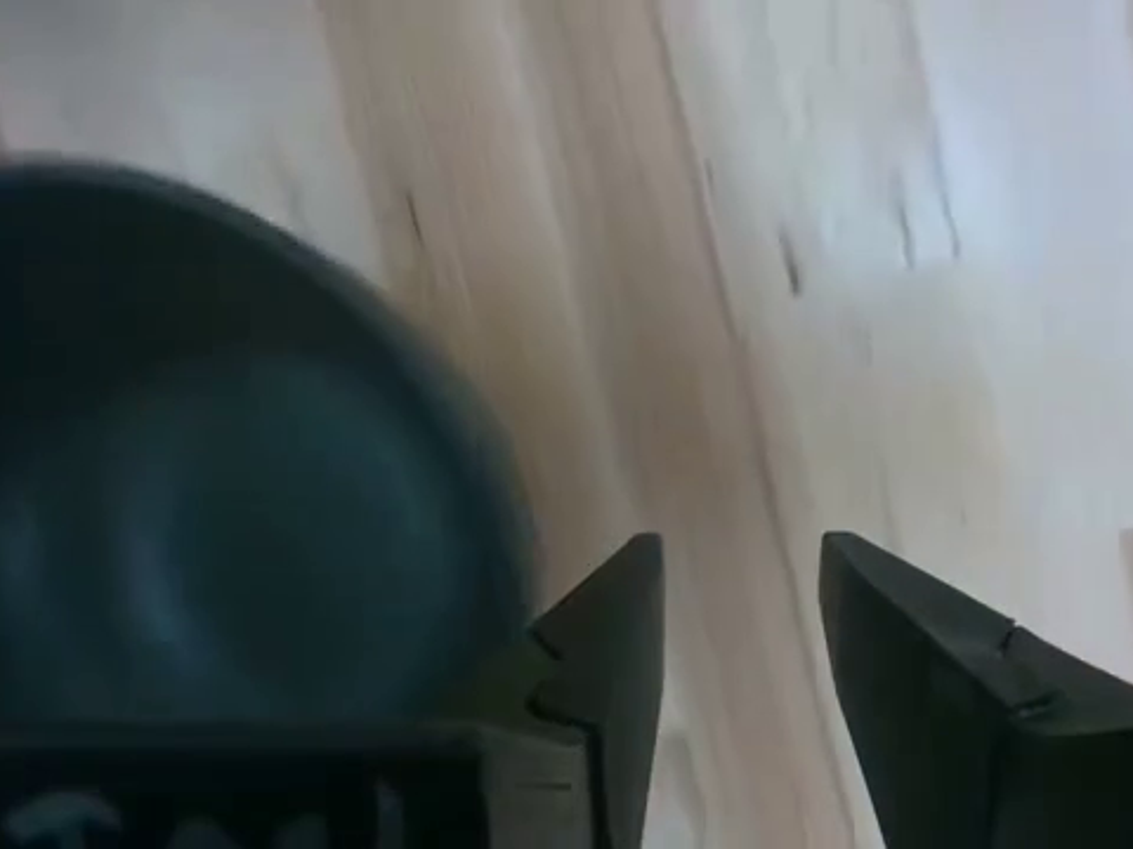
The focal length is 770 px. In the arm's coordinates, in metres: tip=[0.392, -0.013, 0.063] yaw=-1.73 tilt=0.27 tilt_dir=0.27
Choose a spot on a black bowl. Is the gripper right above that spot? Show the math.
Black bowl: at (218, 515)
Going straight down, the gripper lands at: (747, 470)
Offset right in the image ≈ -0.129 m
Offset up in the image ≈ -0.014 m
Image right, in the arm's axes = (cos(yaw), sin(yaw)) = (cos(-1.73), sin(-1.73)) = (-0.159, -0.987)
Image up, in the arm's axes = (-sin(yaw), cos(yaw)) = (0.987, -0.159)
Move = offset right × image right + offset up × image up = -0.129 × (-0.159, -0.987) + (-0.014) × (0.987, -0.159) = (0.007, 0.130) m
New position = tip + move = (0.392, -0.013) + (0.007, 0.130) = (0.399, 0.117) m
Length of the move = √(0.007² + 0.130²) = 0.130 m
Lined up (within 0.02 m)? 0.130 ≥ 0.02, so no
